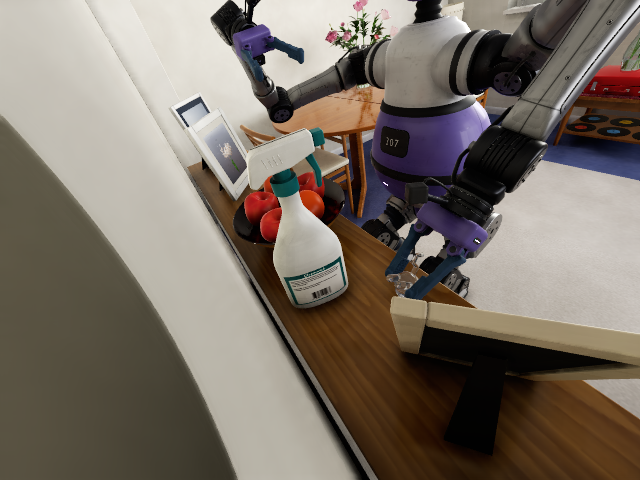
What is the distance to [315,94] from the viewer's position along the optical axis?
0.925 metres

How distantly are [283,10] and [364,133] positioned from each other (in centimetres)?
134.0

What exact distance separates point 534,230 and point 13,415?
1965 mm

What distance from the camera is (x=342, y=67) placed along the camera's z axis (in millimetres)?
872

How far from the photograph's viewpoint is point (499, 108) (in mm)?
2747

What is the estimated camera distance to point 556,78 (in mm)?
280

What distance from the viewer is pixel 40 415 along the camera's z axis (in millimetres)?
180

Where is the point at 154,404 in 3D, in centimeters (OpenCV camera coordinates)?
(-19.9, 19.7, 30.9)

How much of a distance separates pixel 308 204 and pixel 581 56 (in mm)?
386

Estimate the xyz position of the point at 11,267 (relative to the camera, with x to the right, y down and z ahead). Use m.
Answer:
(-0.269, 0.024, 0.225)

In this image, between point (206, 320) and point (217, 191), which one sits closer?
point (206, 320)

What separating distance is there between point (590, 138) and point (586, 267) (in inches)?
61.28

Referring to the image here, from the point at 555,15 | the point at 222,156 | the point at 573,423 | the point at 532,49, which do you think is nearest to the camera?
the point at 573,423

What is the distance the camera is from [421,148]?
29.41 inches

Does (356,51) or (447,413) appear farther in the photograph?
(356,51)

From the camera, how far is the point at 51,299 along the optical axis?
0.812 ft

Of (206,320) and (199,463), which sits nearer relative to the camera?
(206,320)

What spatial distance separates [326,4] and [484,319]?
2752mm

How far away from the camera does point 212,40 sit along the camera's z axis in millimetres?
1813

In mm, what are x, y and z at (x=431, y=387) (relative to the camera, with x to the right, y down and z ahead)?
(135, 179, 313)

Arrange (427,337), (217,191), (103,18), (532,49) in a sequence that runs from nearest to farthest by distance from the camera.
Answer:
(427,337) < (532,49) < (217,191) < (103,18)

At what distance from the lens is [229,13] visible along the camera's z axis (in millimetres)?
614

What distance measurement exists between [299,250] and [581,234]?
5.898 ft
